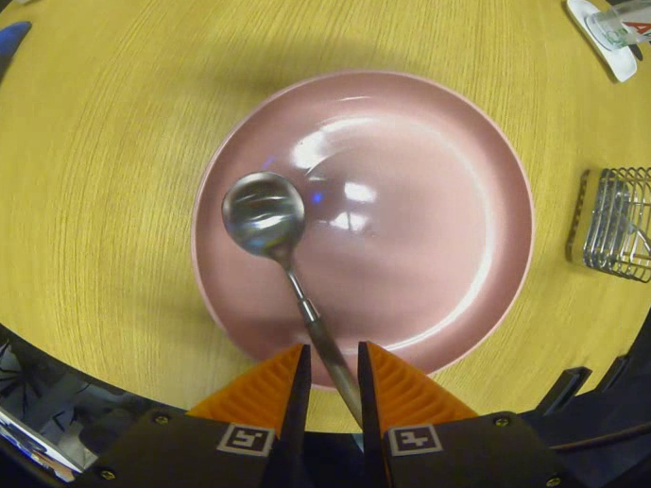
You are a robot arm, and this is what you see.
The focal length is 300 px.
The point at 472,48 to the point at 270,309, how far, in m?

0.262m.

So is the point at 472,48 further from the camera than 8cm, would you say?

Yep.

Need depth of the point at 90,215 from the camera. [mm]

155mm.

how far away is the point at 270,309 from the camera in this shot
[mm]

172mm.

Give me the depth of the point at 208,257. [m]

0.148m.

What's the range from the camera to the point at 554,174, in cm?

19.7cm.

